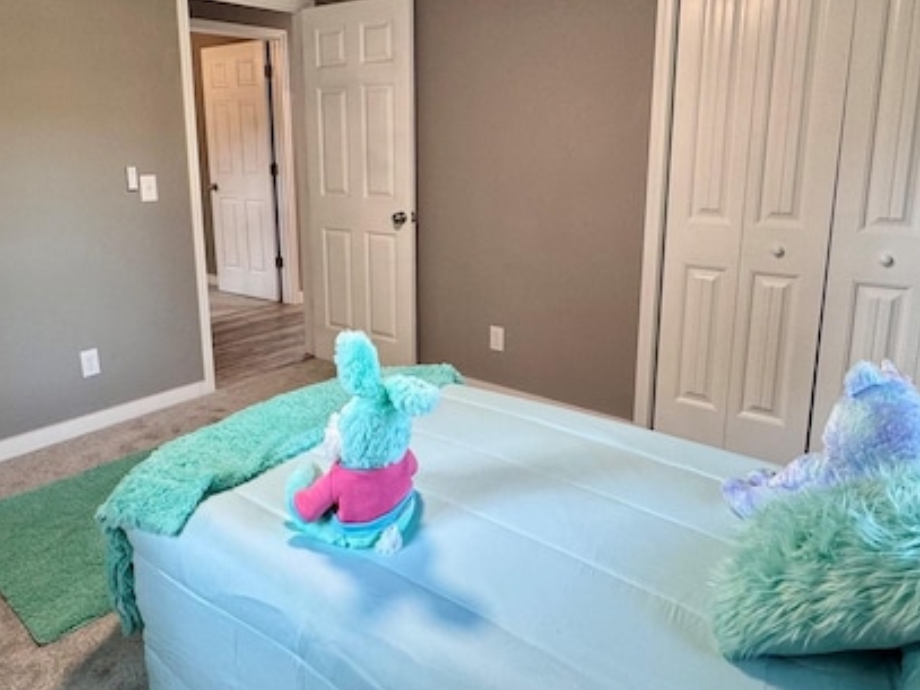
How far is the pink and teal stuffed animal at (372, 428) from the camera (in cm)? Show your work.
Opposite edges: (370, 337), (308, 538)
Actual span: about 36.9 cm
Span in pixels = sqrt((370 - 308)^2 + (538 - 337)^2) = 210 px
Focal length: about 660 px
Depth = focal length * actual span / span in pixels = 660 * 36.9 / 210 = 116.0 cm
